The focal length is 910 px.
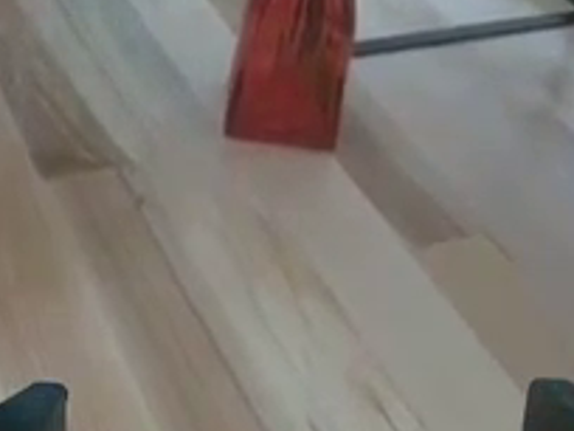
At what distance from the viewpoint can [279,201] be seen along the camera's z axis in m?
0.395

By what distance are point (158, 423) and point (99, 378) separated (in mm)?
27

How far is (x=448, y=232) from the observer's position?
39.9 cm

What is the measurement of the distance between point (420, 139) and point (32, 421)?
37.5 centimetres

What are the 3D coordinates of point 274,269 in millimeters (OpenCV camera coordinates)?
(-6, 22, 363)

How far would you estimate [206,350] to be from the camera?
0.325m

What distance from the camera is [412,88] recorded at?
0.480 metres

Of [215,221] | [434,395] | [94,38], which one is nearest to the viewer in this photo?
[434,395]

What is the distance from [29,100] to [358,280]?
0.176m

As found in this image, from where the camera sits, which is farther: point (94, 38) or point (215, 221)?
point (94, 38)

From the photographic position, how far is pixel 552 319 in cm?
36.9

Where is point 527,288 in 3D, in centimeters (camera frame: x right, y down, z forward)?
(9.7, 3.0, 38.1)

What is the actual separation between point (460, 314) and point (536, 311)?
3.3cm

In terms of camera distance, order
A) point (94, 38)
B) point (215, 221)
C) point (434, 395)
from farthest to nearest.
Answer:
point (94, 38) > point (215, 221) > point (434, 395)

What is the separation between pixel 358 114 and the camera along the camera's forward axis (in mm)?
454

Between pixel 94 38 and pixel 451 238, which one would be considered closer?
pixel 451 238

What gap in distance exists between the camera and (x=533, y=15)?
564 mm

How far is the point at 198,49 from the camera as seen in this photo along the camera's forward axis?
0.474 m

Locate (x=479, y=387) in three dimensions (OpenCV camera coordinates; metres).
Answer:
(0.069, 0.063, 0.335)

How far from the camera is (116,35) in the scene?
0.472 m

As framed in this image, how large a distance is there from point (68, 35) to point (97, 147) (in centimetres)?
9.4

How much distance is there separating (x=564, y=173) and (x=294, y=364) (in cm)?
19.0
